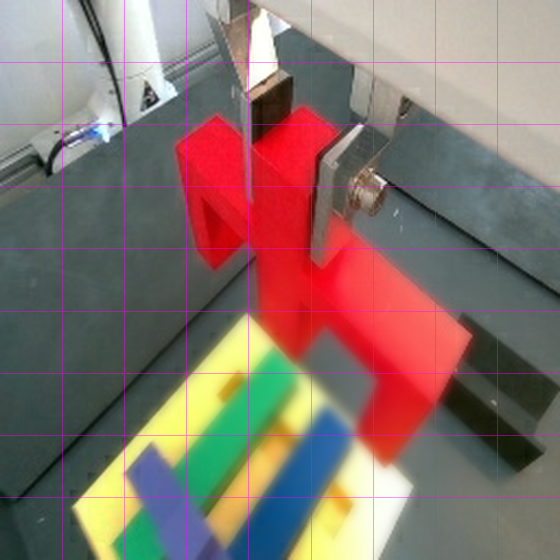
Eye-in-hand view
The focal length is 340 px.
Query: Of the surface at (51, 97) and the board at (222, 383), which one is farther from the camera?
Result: the surface at (51, 97)
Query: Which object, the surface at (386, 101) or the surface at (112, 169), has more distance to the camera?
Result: the surface at (112, 169)
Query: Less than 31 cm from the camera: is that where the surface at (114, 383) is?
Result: no
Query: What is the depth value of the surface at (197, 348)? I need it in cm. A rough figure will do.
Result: around 47 cm
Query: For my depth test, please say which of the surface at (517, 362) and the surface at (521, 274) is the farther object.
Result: the surface at (521, 274)
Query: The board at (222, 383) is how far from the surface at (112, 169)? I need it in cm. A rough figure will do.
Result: around 24 cm
